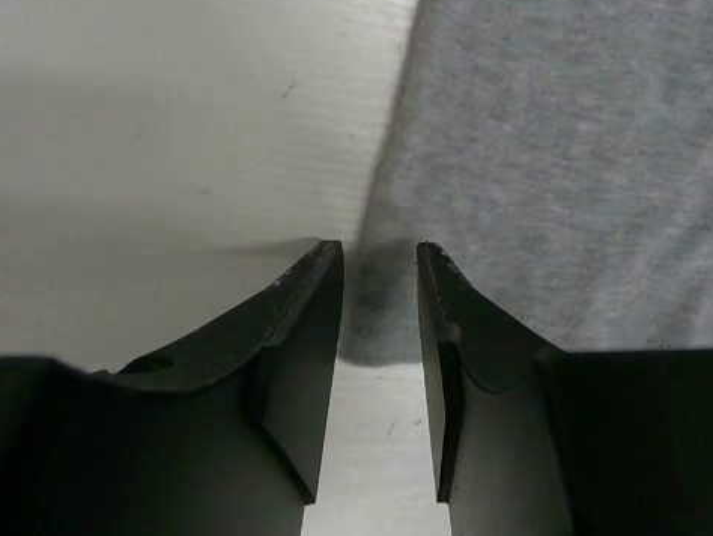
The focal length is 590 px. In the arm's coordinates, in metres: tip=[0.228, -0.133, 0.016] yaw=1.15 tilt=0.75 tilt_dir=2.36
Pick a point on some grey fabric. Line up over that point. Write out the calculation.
Grey fabric: at (638, 143)
Where the gripper would land: (369, 249)
Gap right in the image: about 0.081 m
Gap up in the image: about 0.024 m
Image right, in the arm's axes = (cos(yaw), sin(yaw)) = (cos(1.15), sin(1.15)) = (0.408, 0.913)
Image up, in the arm's axes = (-sin(yaw), cos(yaw)) = (-0.913, 0.408)
Move = gap right * image right + gap up * image up = 0.081 * (0.408, 0.913) + 0.024 * (-0.913, 0.408) = (0.011, 0.084) m
Target = tip + move = (0.228, -0.133) + (0.011, 0.084) = (0.239, -0.049) m
Distance to move = sqrt(0.011^2 + 0.084^2) = 0.085 m
Lined up already (within 0.02 m)? 0.085 >= 0.02, so no
